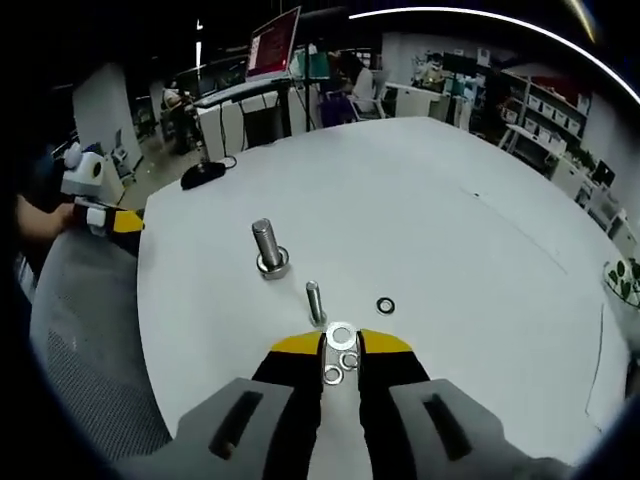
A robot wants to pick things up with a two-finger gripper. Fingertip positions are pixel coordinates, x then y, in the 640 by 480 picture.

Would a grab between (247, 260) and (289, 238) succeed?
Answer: Yes

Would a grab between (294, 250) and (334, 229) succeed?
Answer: No

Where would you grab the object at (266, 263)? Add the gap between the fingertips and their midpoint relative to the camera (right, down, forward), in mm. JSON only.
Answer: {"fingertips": [[252, 262], [285, 235]], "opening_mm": 45, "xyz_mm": [-62, 9, 203]}

